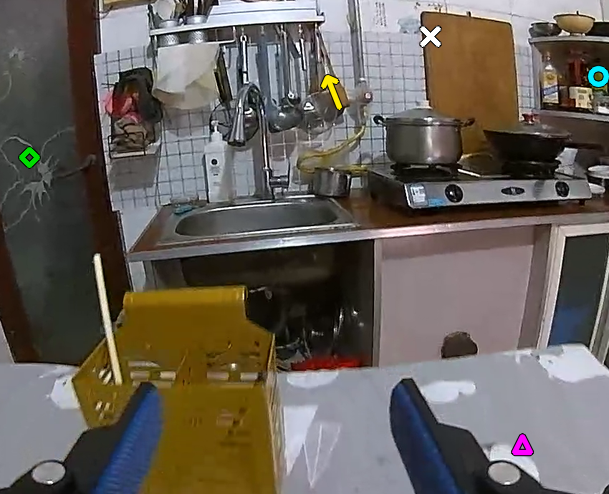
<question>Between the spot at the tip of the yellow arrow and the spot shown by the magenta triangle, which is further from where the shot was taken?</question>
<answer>the spot at the tip of the yellow arrow</answer>
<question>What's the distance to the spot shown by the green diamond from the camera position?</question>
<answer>142.3cm</answer>
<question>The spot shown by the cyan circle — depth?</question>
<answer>144.9cm</answer>
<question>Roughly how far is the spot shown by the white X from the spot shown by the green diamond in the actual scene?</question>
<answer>158.9cm</answer>
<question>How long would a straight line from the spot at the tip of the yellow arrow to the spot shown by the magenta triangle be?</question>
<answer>135.0cm</answer>
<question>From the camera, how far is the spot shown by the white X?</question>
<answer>150.2cm</answer>
